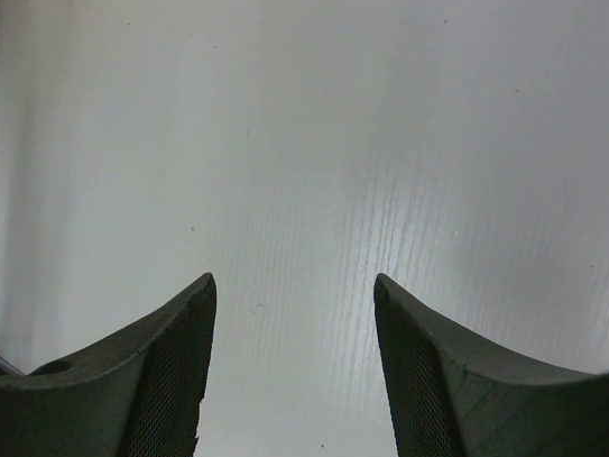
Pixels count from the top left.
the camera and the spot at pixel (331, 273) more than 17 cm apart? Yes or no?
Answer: Yes.
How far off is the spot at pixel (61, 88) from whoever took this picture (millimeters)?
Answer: About 429 mm.
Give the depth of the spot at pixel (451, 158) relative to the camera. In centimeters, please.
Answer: Estimated at 23.5 cm.
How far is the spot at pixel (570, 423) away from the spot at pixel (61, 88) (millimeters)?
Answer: Somewhere around 495 mm.
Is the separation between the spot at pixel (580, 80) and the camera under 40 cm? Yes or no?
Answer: Yes.
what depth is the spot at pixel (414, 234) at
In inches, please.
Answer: The depth is 9.7 in.
